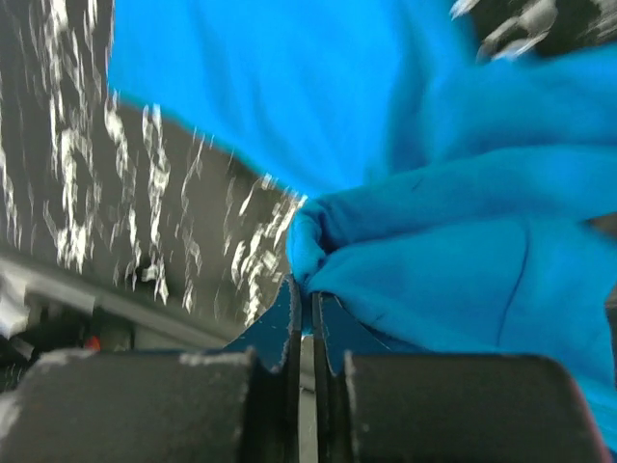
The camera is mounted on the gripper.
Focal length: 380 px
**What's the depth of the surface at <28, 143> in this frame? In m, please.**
Around 0.458 m

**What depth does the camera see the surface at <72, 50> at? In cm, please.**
Around 39.5 cm

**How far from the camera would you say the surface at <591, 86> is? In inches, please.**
Around 8.4 in

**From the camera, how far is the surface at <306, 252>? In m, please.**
Around 0.148 m

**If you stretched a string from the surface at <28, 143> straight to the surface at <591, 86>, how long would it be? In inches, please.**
Around 22.2 in

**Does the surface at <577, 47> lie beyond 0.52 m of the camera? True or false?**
False

